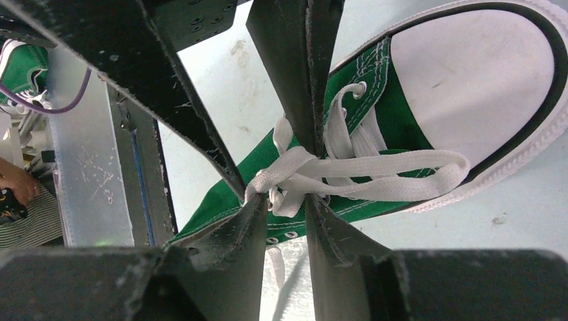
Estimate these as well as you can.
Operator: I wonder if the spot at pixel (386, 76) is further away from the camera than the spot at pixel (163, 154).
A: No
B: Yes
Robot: A
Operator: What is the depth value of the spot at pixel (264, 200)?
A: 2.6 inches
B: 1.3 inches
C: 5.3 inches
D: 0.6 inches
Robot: C
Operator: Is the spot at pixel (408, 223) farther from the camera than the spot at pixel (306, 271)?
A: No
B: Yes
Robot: A
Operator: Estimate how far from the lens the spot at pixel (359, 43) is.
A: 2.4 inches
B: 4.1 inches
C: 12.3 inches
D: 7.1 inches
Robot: D
